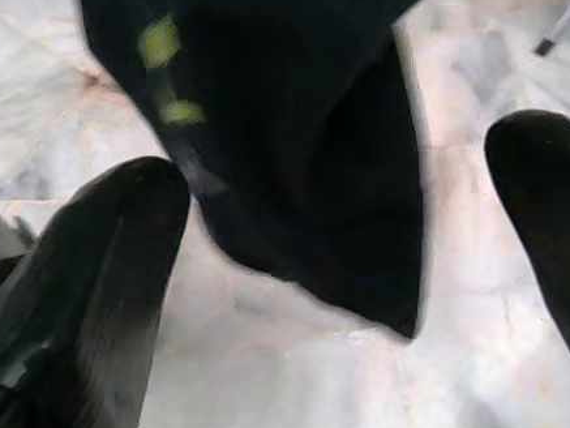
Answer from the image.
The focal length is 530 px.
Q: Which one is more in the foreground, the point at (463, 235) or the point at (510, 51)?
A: The point at (463, 235).
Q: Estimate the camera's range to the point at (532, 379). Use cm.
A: 72.6 cm.
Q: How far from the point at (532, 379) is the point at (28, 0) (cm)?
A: 100.1 cm.
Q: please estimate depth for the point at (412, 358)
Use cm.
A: 74.7 cm.
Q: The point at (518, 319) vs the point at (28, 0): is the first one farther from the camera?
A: No.
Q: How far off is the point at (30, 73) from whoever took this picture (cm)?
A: 85.5 cm.
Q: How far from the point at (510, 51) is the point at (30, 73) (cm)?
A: 83.7 cm.
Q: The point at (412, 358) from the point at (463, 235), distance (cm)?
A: 21.1 cm.
